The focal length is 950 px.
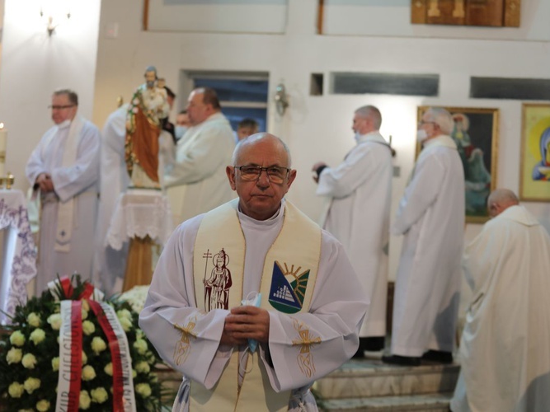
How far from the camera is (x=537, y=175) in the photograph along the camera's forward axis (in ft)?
38.5

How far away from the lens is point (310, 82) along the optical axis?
12.1 m

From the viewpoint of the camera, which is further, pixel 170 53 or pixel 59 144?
pixel 170 53

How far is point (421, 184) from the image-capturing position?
8366 mm

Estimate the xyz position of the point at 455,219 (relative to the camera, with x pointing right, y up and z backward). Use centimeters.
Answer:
(162, -12, -848)

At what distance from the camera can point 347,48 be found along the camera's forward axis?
39.5ft

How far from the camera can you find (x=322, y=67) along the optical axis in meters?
12.1

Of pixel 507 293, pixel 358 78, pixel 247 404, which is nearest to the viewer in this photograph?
pixel 247 404

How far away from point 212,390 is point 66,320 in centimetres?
199

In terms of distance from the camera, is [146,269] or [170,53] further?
[170,53]

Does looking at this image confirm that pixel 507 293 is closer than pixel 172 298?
No

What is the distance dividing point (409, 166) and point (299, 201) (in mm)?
1453

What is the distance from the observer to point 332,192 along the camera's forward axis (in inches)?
342

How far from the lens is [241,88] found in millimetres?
12816

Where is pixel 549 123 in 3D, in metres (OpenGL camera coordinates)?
(3.41, 1.03, -11.74)

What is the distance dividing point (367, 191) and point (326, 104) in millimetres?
3612

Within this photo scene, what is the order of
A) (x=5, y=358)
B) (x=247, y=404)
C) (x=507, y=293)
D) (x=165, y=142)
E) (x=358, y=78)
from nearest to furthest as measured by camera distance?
(x=247, y=404) → (x=5, y=358) → (x=507, y=293) → (x=165, y=142) → (x=358, y=78)

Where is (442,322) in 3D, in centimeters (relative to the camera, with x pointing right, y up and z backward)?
(150, -105, -851)

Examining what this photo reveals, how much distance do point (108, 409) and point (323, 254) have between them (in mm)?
2123

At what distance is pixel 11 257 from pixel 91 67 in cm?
351

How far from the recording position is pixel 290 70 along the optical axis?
39.8 feet

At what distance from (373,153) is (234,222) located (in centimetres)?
471

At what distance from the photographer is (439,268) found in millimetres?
8411
